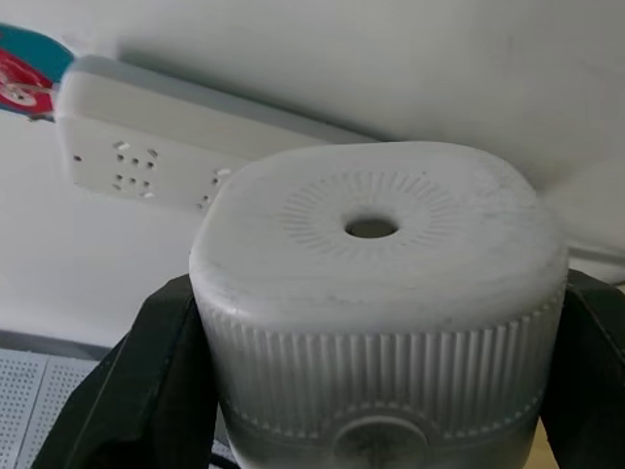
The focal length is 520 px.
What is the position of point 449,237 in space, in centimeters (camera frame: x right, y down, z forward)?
(2.0, 0.0, 7.4)

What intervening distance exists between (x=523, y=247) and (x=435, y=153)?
36mm

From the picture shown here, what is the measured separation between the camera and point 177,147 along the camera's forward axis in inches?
8.05

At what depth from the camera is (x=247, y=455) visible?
3.13 inches

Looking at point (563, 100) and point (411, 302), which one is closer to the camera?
point (411, 302)

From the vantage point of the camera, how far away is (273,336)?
0.066m

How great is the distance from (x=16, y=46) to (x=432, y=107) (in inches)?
6.57

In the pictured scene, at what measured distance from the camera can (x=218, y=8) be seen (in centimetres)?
17.6

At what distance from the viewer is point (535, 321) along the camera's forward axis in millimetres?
66

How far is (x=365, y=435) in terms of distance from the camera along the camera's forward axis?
0.070 meters

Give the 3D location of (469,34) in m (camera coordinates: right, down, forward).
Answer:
(0.054, -0.068, 0.172)

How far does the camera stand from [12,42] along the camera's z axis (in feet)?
0.655

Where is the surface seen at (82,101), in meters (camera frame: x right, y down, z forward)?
(-0.086, -0.050, 0.193)

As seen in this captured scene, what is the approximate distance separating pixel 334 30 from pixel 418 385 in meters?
0.144

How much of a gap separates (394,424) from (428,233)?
0.027 metres

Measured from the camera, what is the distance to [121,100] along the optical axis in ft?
0.639

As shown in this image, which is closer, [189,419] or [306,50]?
[189,419]

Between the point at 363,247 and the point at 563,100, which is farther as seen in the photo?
the point at 563,100

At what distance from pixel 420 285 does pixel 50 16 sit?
18.4cm

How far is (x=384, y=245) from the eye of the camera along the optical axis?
7.5cm

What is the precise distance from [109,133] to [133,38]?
0.037 meters
